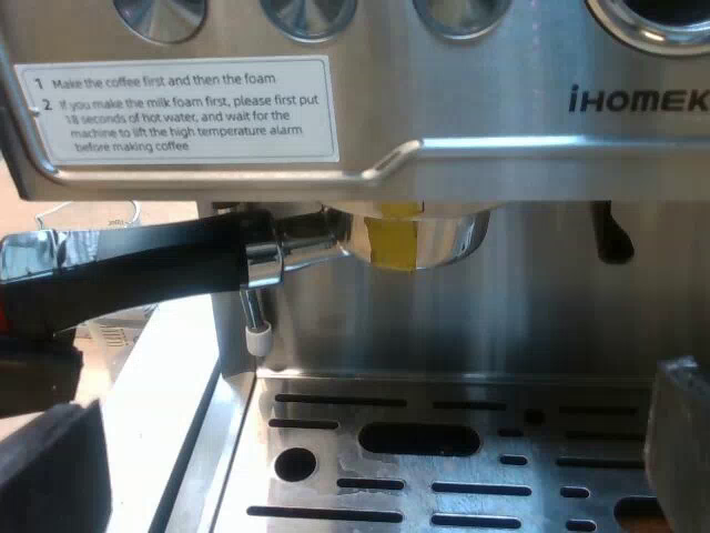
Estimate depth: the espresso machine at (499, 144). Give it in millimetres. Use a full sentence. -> In this image, the depth of the espresso machine at (499, 144) is roughly 151 mm.
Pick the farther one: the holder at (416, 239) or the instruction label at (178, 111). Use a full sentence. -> From the camera's viewpoint, the farther of the holder at (416, 239) and the instruction label at (178, 111) is the holder.
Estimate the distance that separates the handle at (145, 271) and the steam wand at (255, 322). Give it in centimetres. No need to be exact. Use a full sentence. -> In the real scene, the handle at (145, 271) and the steam wand at (255, 322) are separated by 12 cm, point to point.
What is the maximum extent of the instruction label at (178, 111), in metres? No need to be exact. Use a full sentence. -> In real life, the instruction label at (178, 111) is about 0.07 m long.
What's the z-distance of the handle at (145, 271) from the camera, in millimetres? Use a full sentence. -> The handle at (145, 271) lies at roughly 209 mm from the camera.
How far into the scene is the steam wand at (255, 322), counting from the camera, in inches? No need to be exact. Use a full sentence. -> The steam wand at (255, 322) is at a depth of 13 in.
